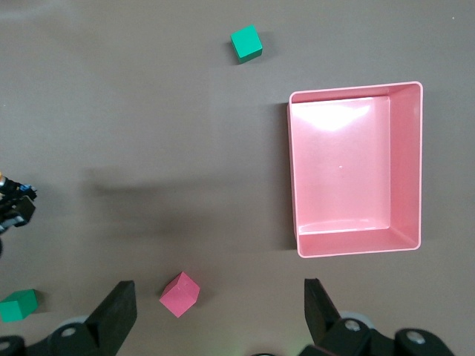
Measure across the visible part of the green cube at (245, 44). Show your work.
Real size ≈ 5.0 cm
Opposite edges: (235, 48), (259, 39)
Apparent size = √((259 - 235)² + (48 - 39)²) = 26 px
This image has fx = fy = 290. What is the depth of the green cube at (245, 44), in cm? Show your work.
Depth = focal length × real size / apparent size = 290 × 5.0 / 26 = 55.8 cm
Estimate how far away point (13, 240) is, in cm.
68.5
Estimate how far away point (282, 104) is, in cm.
61.8
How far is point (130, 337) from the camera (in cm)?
72.2
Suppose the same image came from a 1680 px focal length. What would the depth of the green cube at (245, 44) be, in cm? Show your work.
Depth = focal length × real size / apparent size = 1680 × 5.0 / 26 = 323.1 cm
